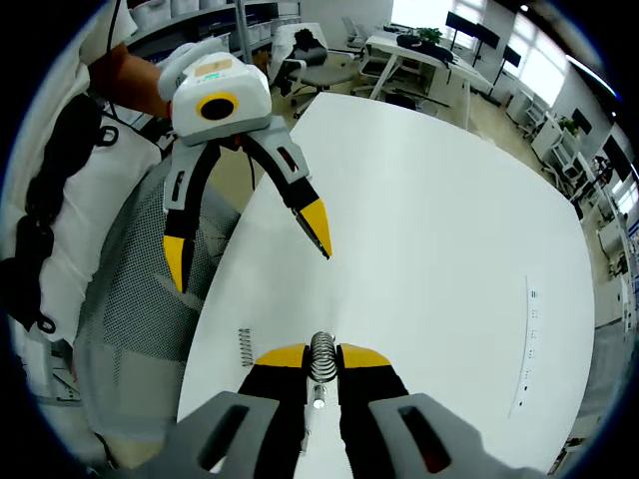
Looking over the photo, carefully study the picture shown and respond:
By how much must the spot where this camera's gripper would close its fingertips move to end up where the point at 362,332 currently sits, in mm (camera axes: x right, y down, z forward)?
(49, 52, 135)

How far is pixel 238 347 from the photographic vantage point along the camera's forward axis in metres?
0.249

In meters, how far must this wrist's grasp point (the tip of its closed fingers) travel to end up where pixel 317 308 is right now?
0.151

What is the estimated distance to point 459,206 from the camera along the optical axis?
0.348 meters

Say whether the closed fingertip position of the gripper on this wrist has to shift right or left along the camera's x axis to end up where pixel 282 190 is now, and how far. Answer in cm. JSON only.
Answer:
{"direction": "left", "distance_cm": 3.9}

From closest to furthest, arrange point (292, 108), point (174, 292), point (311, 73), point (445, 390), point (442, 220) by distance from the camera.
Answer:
point (445, 390) → point (174, 292) → point (442, 220) → point (311, 73) → point (292, 108)

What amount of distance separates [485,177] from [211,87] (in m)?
0.571

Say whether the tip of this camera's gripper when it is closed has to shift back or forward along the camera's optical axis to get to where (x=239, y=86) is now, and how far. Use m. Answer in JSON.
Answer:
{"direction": "back", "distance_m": 0.033}

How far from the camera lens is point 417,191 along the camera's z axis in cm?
36.0

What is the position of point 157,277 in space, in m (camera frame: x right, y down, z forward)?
(-0.246, 0.046, 0.238)

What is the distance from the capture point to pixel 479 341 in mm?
244

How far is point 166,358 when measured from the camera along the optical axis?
0.232 meters

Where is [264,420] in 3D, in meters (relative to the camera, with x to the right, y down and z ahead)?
(-0.017, 0.051, 0.044)

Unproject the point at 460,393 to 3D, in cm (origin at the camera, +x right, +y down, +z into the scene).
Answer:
(21.1, 22.6, 21.1)

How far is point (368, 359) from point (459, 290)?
0.914ft

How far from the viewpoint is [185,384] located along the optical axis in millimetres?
216

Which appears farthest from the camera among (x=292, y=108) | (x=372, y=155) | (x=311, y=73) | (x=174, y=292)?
(x=292, y=108)

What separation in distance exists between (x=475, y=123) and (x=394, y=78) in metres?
1.272

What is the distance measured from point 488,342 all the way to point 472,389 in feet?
0.272

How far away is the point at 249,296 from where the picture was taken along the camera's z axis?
11.00 inches

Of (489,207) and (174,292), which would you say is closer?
(174,292)

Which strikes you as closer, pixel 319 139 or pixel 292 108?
pixel 319 139

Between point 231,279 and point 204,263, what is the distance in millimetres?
67

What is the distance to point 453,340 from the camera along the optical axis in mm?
249

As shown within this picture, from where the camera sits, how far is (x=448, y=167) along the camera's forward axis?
0.393 m

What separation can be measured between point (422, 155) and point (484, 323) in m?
0.369

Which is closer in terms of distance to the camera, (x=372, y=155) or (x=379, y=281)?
(x=379, y=281)
